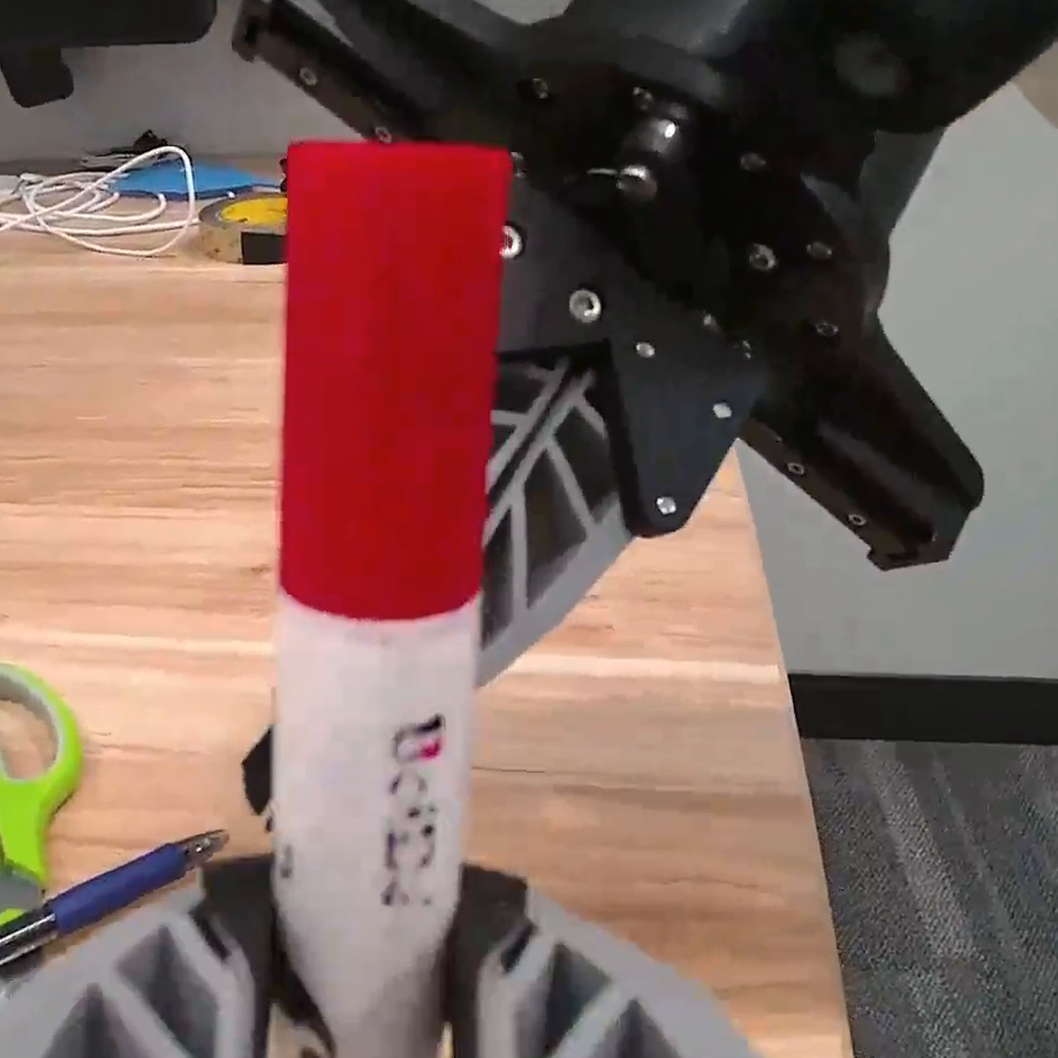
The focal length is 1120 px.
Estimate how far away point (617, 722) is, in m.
0.383
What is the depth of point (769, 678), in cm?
40.1
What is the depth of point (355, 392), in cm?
8.4
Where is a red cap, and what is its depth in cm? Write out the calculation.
Position in the image: (394, 225)
Edges: (389, 620), (399, 145)
Size in pixels = sqrt((399 - 389)^2 + (620 - 145)^2) = 475 px
True size ≈ 3.6 cm
Distance from the camera = focal length * true size / size in pixels = 1120 * 3.6 / 475 = 8.5 cm
